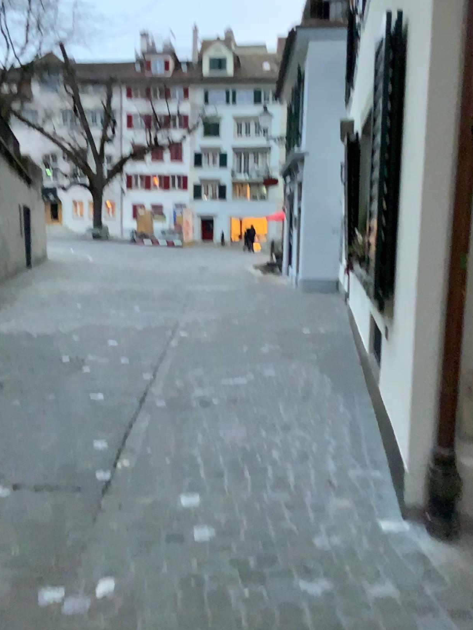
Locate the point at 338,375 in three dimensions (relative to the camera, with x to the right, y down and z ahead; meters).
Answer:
(0.76, 0.45, 4.58)

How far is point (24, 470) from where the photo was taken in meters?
3.21

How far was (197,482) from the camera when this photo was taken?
10.1ft

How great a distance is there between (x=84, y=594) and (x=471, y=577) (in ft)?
4.53

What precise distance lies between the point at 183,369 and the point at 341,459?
167cm

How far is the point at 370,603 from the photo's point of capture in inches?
83.5

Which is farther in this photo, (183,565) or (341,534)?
(341,534)

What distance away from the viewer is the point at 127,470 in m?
3.25

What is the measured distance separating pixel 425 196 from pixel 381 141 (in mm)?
726

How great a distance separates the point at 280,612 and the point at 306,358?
2.86 m

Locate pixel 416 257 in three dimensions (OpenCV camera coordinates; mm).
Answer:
(769, -247, 2617)

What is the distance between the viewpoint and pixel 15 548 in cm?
249

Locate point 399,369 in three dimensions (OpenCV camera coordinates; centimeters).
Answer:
(74, 25, 280)

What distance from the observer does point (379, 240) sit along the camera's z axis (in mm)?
3227

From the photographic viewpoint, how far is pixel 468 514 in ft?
8.55

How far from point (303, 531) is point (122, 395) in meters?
2.07

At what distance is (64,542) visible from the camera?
2.53 m

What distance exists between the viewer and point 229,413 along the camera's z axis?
407 centimetres

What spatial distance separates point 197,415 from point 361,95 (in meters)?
2.21
